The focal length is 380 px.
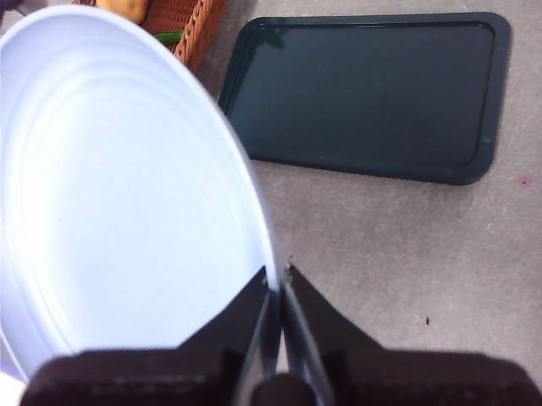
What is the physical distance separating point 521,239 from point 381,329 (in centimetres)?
12.7

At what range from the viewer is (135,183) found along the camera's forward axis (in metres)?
0.171

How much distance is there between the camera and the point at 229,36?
45.2cm

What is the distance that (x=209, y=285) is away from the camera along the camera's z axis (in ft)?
0.531

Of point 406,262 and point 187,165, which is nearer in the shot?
point 187,165

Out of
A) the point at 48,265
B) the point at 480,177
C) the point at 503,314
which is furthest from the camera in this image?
the point at 480,177

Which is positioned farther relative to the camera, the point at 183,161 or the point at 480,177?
the point at 480,177

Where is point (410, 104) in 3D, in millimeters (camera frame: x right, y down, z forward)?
(121, -89, 349)

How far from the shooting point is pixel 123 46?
14.6 centimetres

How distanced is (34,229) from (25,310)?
0.147 feet

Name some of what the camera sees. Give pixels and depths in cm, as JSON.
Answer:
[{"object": "pepper", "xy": [168, 37], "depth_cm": 45.6}, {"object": "blue plate", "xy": [127, 194], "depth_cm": 17.5}]

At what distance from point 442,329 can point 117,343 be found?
0.758 ft

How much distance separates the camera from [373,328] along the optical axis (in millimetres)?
309

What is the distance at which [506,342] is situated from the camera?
0.277m

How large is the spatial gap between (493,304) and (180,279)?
0.239 m

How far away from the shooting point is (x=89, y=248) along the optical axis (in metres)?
0.194

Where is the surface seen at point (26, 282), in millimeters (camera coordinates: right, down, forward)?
(-136, 44, 207)

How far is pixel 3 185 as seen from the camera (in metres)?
0.200
